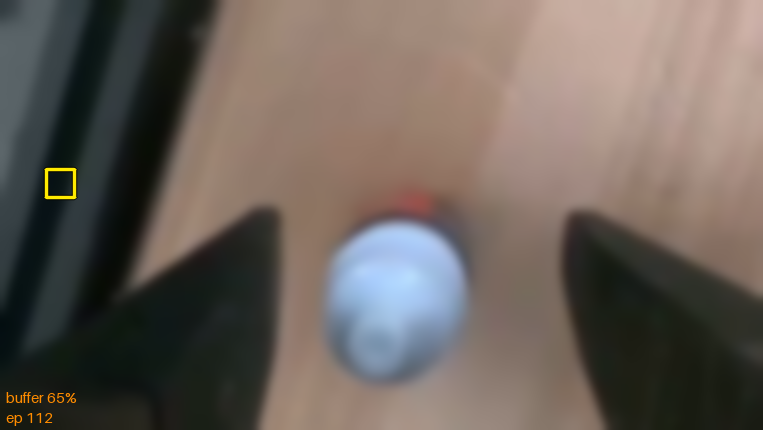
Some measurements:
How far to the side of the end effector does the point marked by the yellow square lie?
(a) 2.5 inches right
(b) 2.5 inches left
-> (b) 2.5 inches left
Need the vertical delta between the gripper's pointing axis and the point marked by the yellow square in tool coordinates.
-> 0.1 inches up
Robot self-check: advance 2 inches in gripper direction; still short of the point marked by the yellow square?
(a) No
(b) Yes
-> (a) No
